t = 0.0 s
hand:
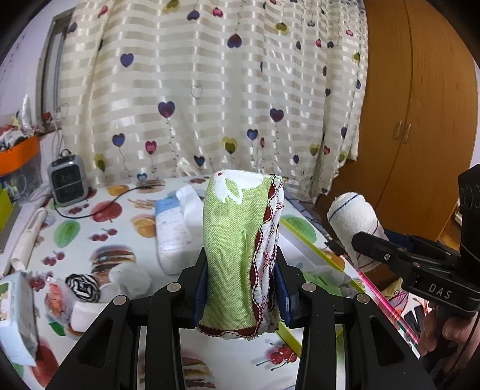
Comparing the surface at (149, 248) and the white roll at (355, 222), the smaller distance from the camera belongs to the white roll at (355, 222).
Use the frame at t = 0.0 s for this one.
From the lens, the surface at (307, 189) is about 105.1 centimetres away.
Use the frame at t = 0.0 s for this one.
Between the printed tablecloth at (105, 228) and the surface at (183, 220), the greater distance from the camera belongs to the printed tablecloth at (105, 228).
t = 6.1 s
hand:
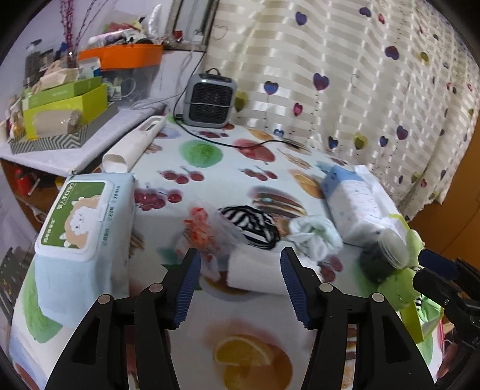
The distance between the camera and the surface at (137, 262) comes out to 16.4 centimetres.
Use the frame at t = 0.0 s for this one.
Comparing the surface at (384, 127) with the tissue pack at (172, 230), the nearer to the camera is the tissue pack at (172, 230).
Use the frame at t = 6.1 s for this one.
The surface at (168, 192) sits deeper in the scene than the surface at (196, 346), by 12.1 centimetres.
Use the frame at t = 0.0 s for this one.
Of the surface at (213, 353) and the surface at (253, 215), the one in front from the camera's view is the surface at (253, 215).
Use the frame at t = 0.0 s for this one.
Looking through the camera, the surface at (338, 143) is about 82.9 centimetres away.
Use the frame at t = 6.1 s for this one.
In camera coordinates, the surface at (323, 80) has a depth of 49.2 centimetres.
